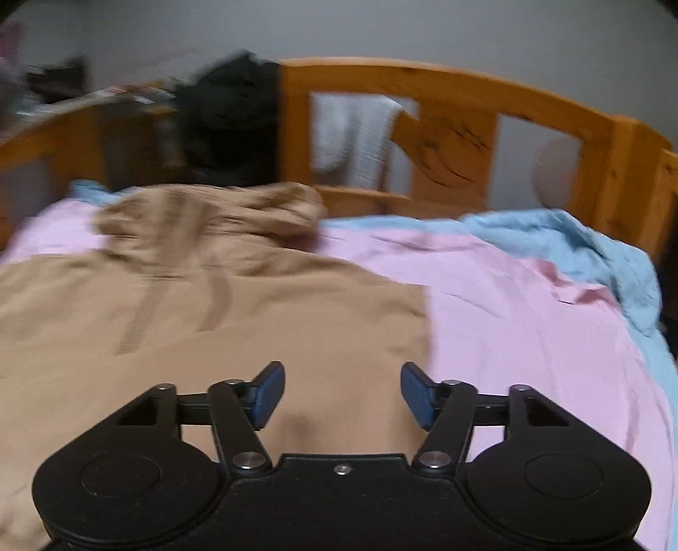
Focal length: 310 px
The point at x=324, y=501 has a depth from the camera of 0.045 m.
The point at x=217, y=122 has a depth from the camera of 0.638 m.
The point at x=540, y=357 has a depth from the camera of 0.242 m.
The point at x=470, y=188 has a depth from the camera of 0.425 m.
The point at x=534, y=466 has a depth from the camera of 0.048 m.
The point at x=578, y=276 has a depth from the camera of 0.335 m.
